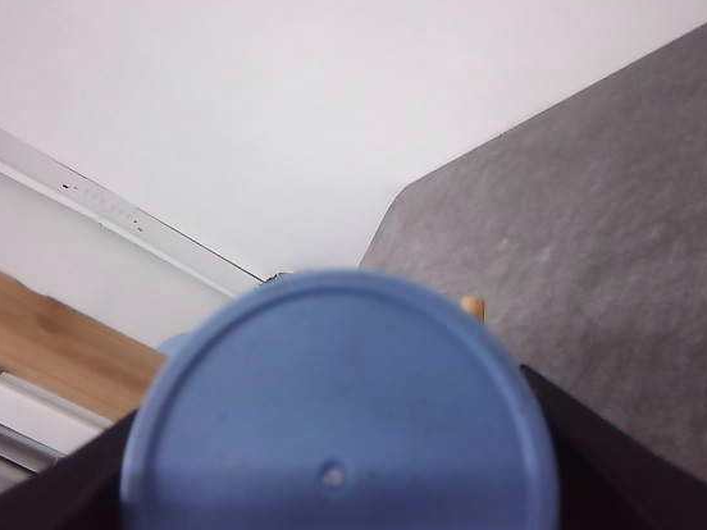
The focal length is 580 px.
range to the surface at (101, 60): 46 in
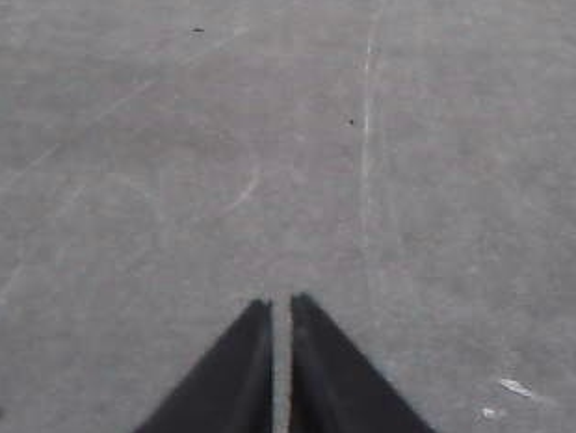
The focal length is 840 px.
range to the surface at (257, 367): 4 in
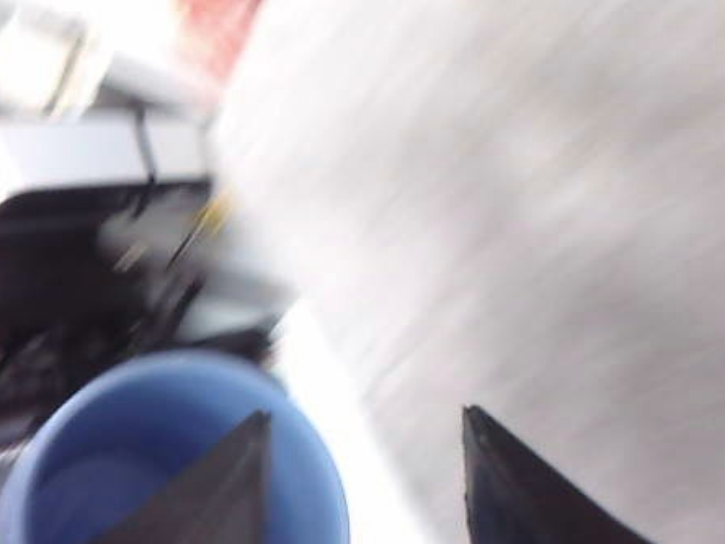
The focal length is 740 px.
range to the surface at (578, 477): 12 in
